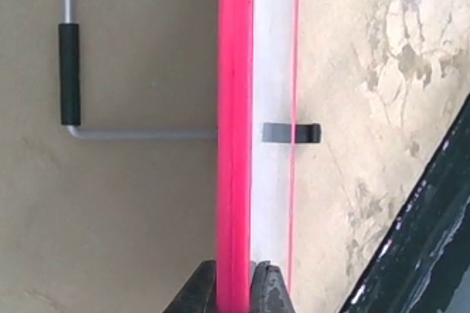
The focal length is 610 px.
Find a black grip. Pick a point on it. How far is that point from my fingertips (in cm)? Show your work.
Where the fingertips would meet: pixel (238, 277), depth ≈ 14.8 cm
Black grip: pixel (68, 29), depth ≈ 31.8 cm
Forward = object depth - fingertip depth = 31.8 - 14.8 = 17.0 cm
Right of the fingertips ≈ -9.8 cm
Down from the fingertips ≈ -10.2 cm
Distance = sqrt(forward^2 + right^2 + down^2) = sqrt(17.0^2 + (-9.8)^2 + (-10.2)^2) = 22.1 cm
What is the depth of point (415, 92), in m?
0.515
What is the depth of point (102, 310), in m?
0.352
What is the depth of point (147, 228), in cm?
36.4
